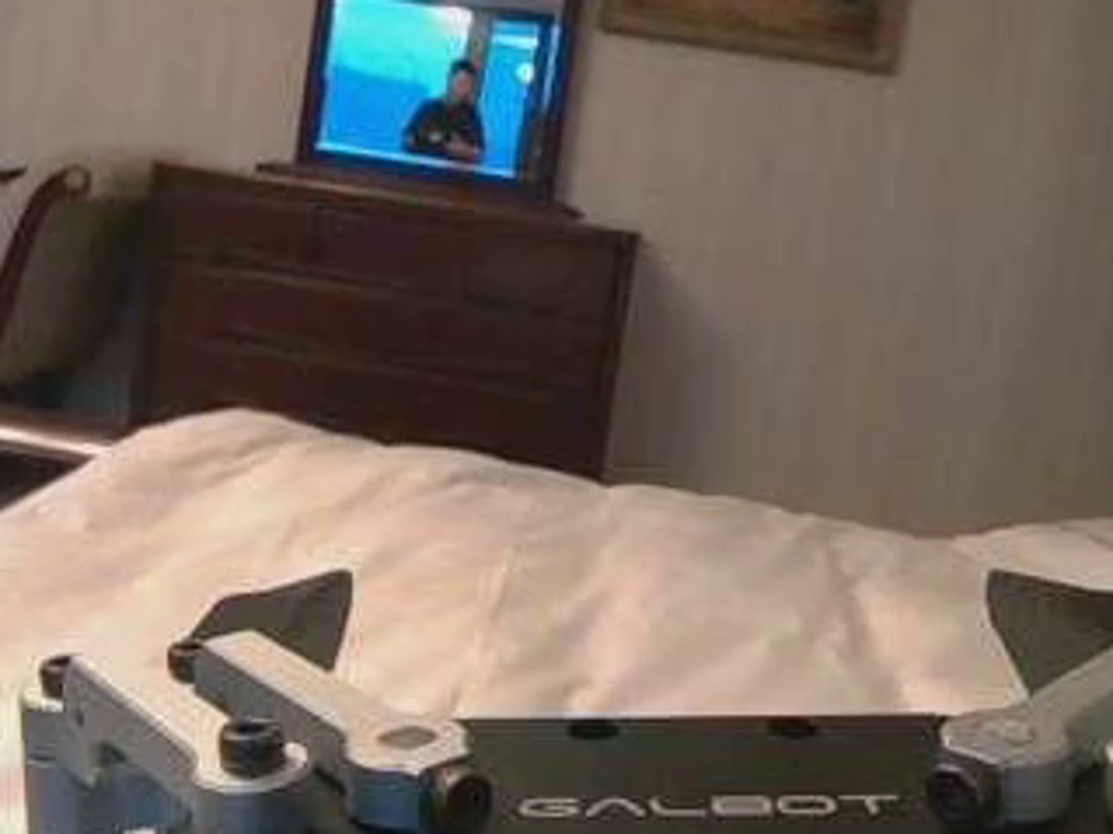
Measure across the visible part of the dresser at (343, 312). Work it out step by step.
Physical span ≈ 109.4 cm
Endpoints: (150, 289), (618, 345)
Apparent span = sqrt((618 - 150)^2 + (345 - 289)^2) = 471 px
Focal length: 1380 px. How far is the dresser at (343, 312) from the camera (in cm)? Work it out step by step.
Depth = focal length * physical span / apparent span = 1380 * 109.4 / 471 = 320.5 cm
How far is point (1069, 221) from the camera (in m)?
3.666
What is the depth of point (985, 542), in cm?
176.8
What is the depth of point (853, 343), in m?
3.690
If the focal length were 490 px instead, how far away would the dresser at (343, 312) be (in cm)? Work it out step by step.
Depth = focal length * physical span / apparent span = 490 * 109.4 / 471 = 113.8 cm
